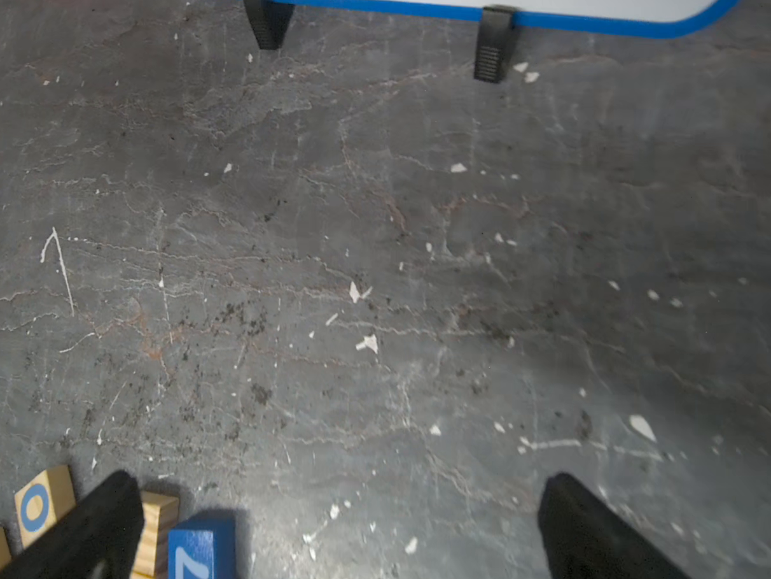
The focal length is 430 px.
> Which way and how far, horizontally and vertically, to line the fingers up with the wooden block at <159, 505>?
[1] left 9.6cm, down 11.9cm
[2] right 9.6cm, down 11.9cm
[3] left 9.6cm, up 11.9cm
[4] right 9.6cm, up 11.9cm
1
> Does the TCP fall short of the wooden block at <159, 505> after 10cm along its heading?
[1] Yes
[2] No
2
